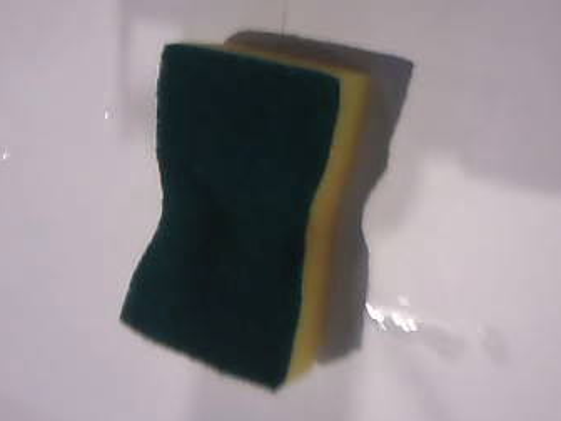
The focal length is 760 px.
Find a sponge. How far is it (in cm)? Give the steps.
Location: (261, 129)
Opposite edges: (163, 198), (334, 232)
Apparent size = √((334 − 163)² + (232 − 198)²) = 174 px
True size ≈ 5.6 cm
Distance from the camera = focal length × true size / apparent size = 760 × 5.6 / 174 = 24.5 cm
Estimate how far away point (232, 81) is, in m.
0.228
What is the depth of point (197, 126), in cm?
23.5
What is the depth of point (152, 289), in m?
0.248
